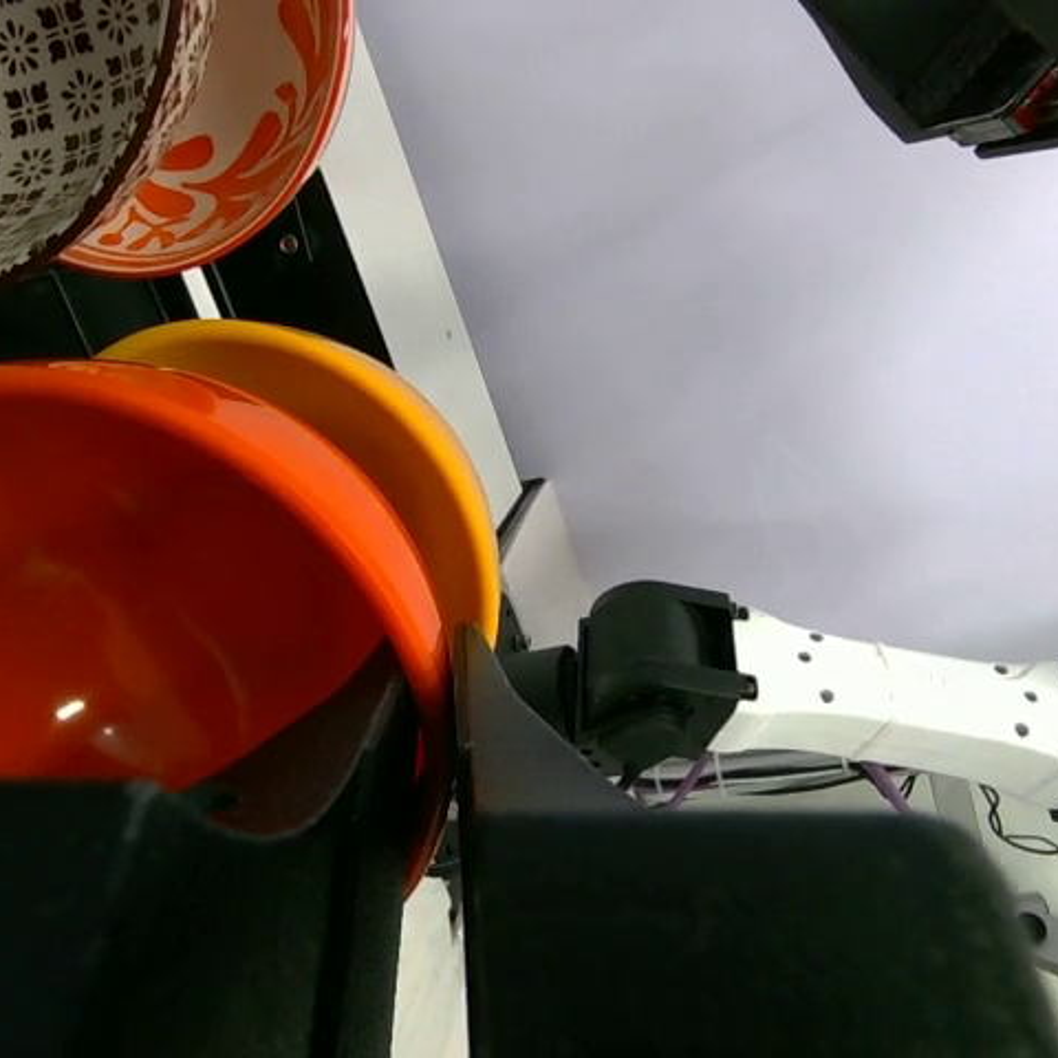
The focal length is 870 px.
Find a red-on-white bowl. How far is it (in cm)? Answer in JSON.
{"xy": [247, 144], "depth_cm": 22.8}
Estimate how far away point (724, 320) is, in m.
0.65
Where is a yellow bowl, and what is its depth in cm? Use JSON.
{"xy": [307, 375], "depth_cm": 16.5}
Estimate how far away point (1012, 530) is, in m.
0.66
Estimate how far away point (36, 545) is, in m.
0.15
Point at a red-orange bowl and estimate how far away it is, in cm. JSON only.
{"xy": [91, 571], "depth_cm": 15.9}
